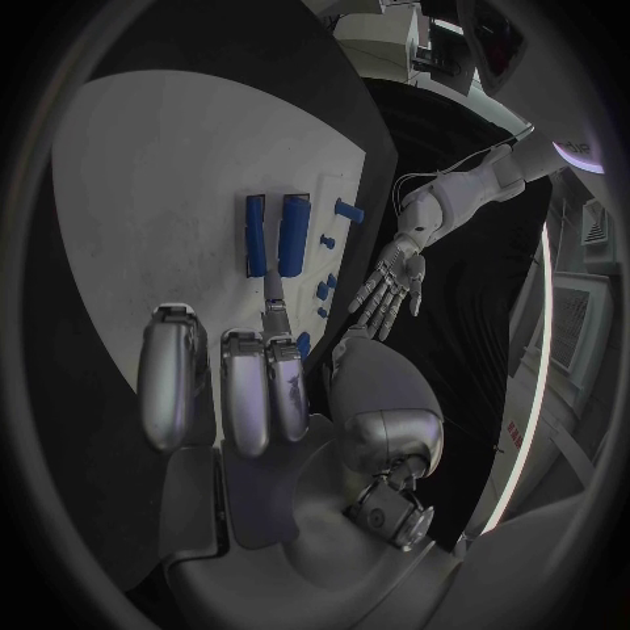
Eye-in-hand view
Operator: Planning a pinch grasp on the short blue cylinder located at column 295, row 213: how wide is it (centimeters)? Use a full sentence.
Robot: The true width of the short blue cylinder located at column 295, row 213 is 2.6 centimeters.
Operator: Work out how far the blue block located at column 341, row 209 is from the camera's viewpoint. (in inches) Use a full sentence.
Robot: The blue block located at column 341, row 209 has a depth from the camera of 9.6 inches.
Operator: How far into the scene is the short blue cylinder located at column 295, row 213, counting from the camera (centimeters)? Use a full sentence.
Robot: The short blue cylinder located at column 295, row 213 is at a depth of 15.3 centimeters.
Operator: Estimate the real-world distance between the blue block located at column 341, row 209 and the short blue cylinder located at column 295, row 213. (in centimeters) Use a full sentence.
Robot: The estimated distance from the short blue cylinder located at column 295, row 213 to the blue block located at column 341, row 209 is 12.0 centimeters.
